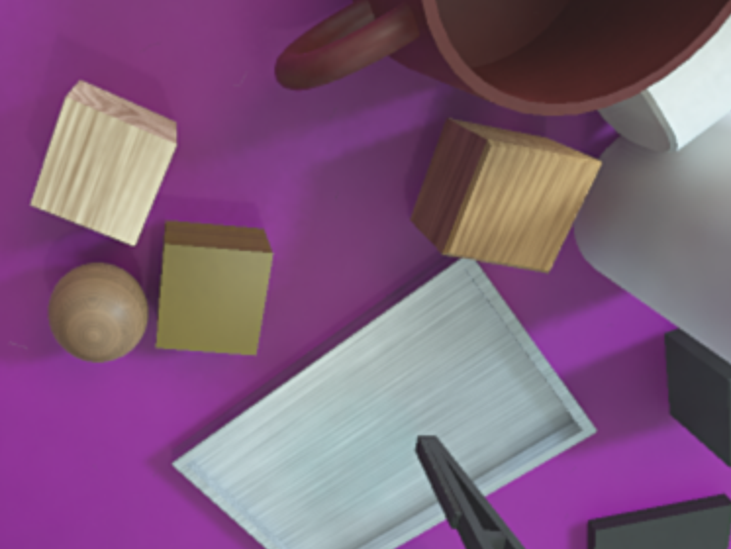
Input: Tell me the distance between the point at [389, 495] and the cube @ [104, 163]. Tell me briefly.
Output: It's about 8.7 inches.
Input: What is the distance between the camera and the point at [336, 336]? Tell me briefly.
Output: It's about 12.0 inches away.
Input: Guess how far the block @ [212, 287] is from the lens. Tell me briefly.
Output: 10.0 inches from the camera.
Input: Tell me the distance from the viewpoint to the cube @ [104, 163]. Tell me briefly.
Output: Maybe 8.5 inches.
